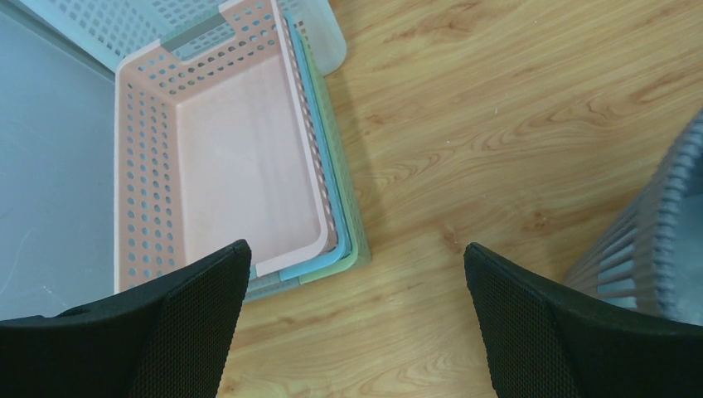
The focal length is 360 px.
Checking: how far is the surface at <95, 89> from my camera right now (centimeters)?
About 50.2cm.

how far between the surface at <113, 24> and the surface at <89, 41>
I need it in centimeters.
About 4.5cm.

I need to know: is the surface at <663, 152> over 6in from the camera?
Yes.

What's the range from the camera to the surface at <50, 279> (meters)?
About 0.363m.

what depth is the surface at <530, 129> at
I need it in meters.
About 0.394m.

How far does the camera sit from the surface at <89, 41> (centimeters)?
About 39.2cm.

